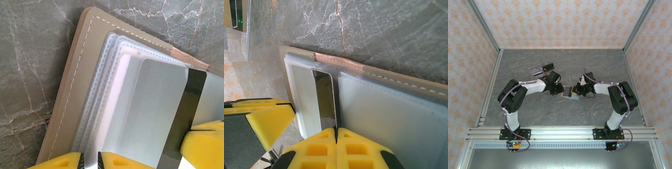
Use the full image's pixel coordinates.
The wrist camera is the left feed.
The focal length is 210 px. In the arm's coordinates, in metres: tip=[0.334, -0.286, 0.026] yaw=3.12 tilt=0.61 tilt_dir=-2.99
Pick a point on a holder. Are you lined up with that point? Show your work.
Holder: at (70, 88)
Spot straight below the gripper: (86, 157)
Error right in the picture: about -0.006 m
Error up in the picture: about 0.035 m
Picture right, in the arm's axes = (cos(yaw), sin(yaw)) = (cos(3.12), sin(3.12)) = (-1.000, 0.022)
Picture up, in the arm's axes = (-sin(yaw), cos(yaw)) = (-0.022, -1.000)
Move = error right * picture right + error up * picture up = -0.006 * (-1.000, 0.022) + 0.035 * (-0.022, -1.000) = (0.005, -0.035) m
Target = tip + move = (0.334, -0.286) + (0.005, -0.035) = (0.339, -0.321) m
Length of the move = sqrt(0.005^2 + (-0.035)^2) = 0.035 m
Lined up (within 0.02 m)? 0.035 >= 0.02, so no
